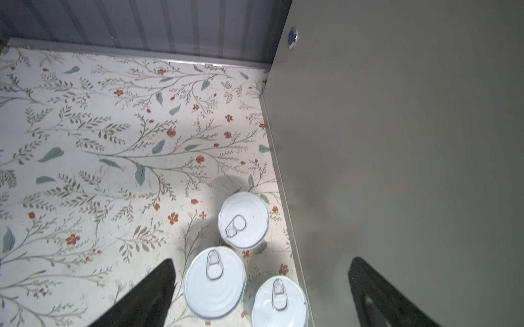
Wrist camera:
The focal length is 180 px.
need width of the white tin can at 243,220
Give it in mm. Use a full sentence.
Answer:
The white tin can at 243,220 is approximately 73 mm in width.
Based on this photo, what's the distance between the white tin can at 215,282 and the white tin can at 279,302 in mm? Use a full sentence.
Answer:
As the crow flies, the white tin can at 215,282 to the white tin can at 279,302 is 86 mm.
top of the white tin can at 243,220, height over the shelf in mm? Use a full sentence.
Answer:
Measured up from the shelf, the highest point of the white tin can at 243,220 is at 61 mm.
